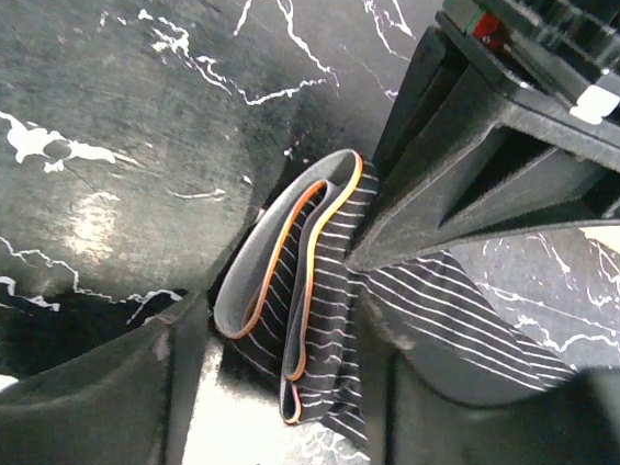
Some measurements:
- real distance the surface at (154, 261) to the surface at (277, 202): 4.7 centimeters.
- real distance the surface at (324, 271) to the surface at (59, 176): 8.4 centimeters.
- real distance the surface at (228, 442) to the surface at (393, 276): 8.8 centimeters.
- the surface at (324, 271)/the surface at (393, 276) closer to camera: The surface at (324, 271).
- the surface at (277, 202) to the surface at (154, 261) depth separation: 2.3 centimeters.
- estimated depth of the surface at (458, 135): 12.5 centimeters.
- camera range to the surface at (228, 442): 15.9 centimeters.
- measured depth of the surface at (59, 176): 12.8 centimeters.
